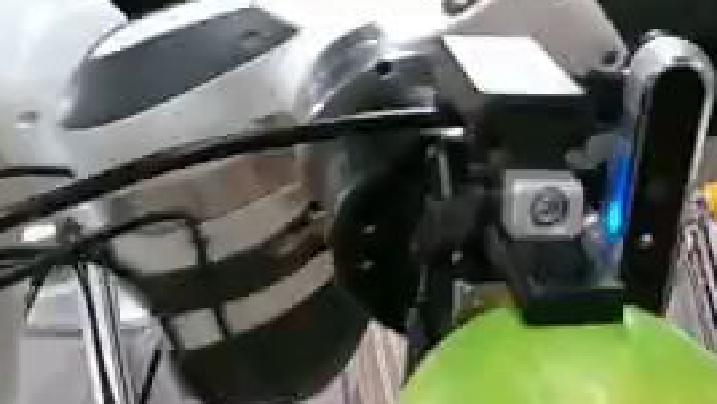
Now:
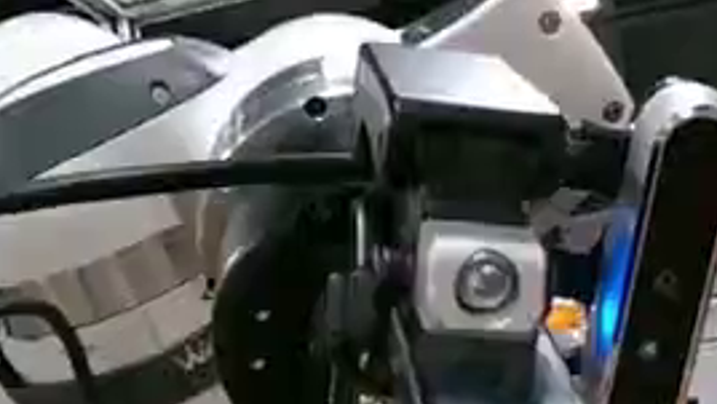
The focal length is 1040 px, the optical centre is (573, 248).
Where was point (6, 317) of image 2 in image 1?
moved
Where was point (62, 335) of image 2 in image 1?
moved
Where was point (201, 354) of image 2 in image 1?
moved
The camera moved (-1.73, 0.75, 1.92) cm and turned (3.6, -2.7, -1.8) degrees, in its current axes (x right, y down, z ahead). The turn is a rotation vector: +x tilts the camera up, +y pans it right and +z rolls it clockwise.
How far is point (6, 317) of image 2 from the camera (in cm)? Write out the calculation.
Match in image 1: it moved, so can't triangulate
Depth ≈ 25.1 cm
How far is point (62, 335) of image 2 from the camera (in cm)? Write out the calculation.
Match in image 1: it moved, so can't triangulate
Depth ≈ 24.8 cm
